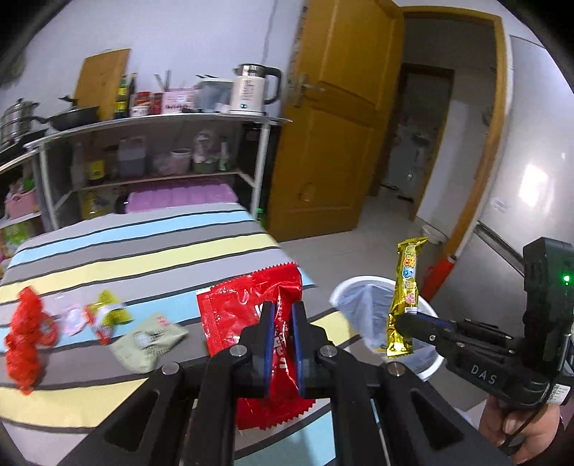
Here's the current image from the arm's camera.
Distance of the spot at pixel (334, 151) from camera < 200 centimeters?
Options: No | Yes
Yes
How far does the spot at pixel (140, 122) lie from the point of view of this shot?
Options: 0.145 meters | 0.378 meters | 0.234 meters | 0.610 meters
0.610 meters
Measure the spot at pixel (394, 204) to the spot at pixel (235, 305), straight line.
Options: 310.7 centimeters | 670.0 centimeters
310.7 centimeters
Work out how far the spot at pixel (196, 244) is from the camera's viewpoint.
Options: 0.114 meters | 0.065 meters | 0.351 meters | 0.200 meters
0.351 meters
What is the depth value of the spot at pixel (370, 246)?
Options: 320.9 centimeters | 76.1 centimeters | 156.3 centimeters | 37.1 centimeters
156.3 centimeters
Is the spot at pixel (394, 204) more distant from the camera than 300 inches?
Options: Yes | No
No
